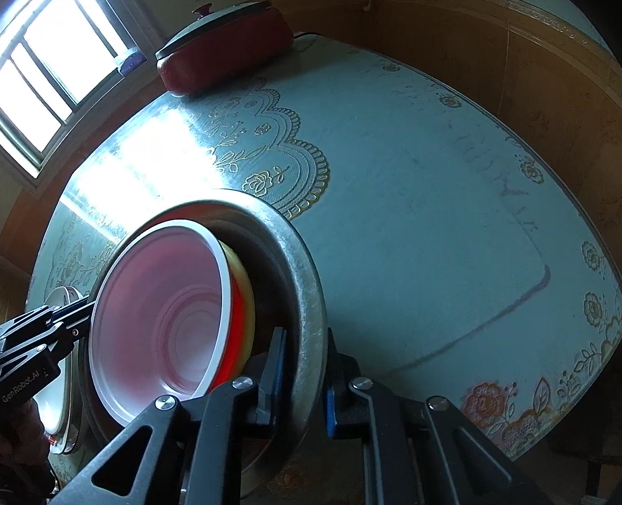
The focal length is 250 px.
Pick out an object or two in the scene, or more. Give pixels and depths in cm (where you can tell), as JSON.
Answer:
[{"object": "top bowl", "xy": [160, 318], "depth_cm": 13.8}, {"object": "window", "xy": [50, 65]}]

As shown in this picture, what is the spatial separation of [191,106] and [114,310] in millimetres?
434

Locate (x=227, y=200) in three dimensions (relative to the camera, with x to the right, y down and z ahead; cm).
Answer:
(-4.3, -2.7, 12.4)

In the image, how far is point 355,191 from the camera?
18.3 centimetres

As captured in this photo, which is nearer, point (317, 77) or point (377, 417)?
point (377, 417)

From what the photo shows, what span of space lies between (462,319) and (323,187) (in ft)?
0.449

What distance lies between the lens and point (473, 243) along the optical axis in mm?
140

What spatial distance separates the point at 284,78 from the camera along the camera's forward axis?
336 millimetres

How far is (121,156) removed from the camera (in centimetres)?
40.0

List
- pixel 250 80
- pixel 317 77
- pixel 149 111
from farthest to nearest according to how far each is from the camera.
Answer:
1. pixel 149 111
2. pixel 250 80
3. pixel 317 77

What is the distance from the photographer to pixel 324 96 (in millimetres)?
270

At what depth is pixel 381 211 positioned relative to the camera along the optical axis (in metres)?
0.169

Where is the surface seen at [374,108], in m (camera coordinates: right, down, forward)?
(0.070, -0.156, 0.234)

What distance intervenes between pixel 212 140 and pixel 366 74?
0.230m

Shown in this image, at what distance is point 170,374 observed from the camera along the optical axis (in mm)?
128

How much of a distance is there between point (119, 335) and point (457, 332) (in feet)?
0.673

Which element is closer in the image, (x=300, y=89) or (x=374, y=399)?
(x=374, y=399)

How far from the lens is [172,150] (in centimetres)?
30.9
